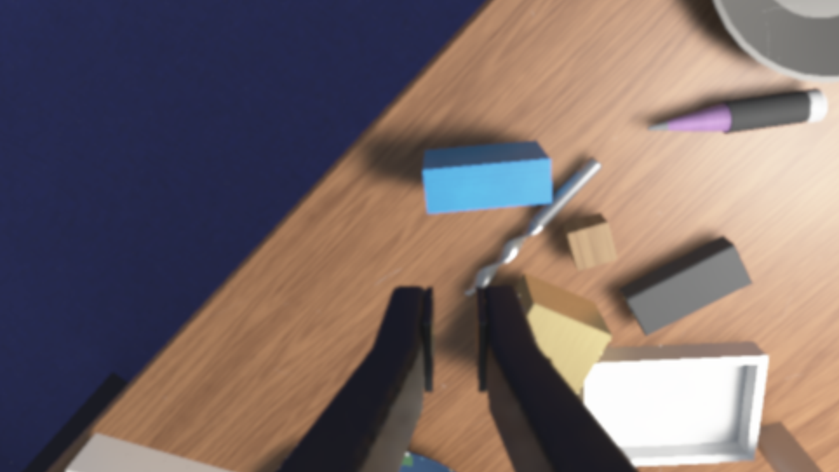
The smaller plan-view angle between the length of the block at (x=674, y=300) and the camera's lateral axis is 31 degrees.
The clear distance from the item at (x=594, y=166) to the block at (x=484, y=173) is 0.012 m.
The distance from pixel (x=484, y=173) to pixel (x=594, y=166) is 0.073 m.
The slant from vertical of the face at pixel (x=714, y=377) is 90 degrees.
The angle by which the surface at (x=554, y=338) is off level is 0 degrees.
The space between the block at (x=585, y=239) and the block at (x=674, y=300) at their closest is 0.027 m.
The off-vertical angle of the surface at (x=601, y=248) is 90 degrees.
